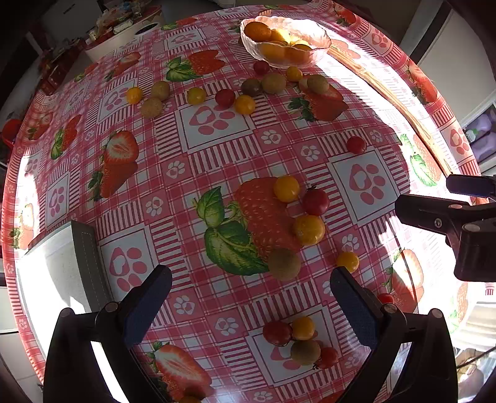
**Judging by the image, how wide do you think the red tomato at x=316, y=201 is? Measure in cm. Format: JSON**
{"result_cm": 2.3}

**Before I do anything, I need to know how wide the yellow tomato at x=286, y=188 is. Measure in cm. Format: JSON**
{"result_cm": 2.2}

**Which of the dull green fruit and the strawberry-print tablecloth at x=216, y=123 is at the greater distance from the camera? Format: JSON**
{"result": "strawberry-print tablecloth"}

**Tell me the distance between the yellow tomato at x=286, y=188 and the red tomato at x=316, y=201. Measure in cm. Format: JSON**
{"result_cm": 2.6}

**distance camera the red tomato at x=316, y=201
Measure in cm. Format: JSON**
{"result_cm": 14.5}

